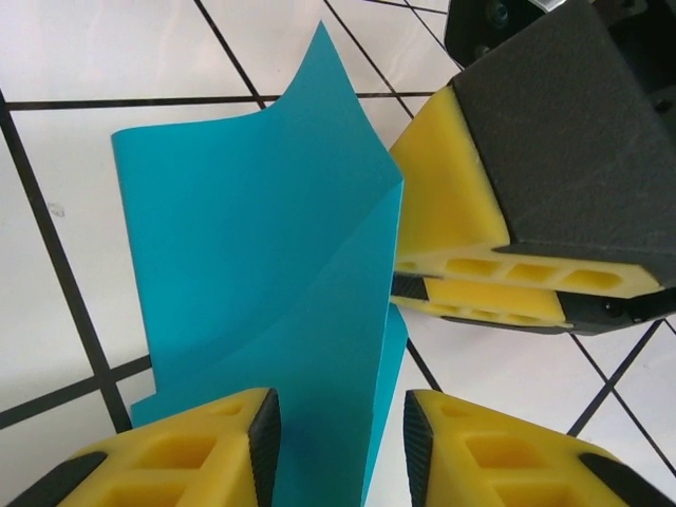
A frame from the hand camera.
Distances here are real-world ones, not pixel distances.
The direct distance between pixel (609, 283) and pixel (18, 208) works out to 15.8 cm.
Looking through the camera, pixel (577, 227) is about 7.0 cm away.
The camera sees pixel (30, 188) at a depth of 12.8 cm.
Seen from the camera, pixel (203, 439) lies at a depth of 7.1 cm.
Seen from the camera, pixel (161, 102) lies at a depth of 17.0 cm.
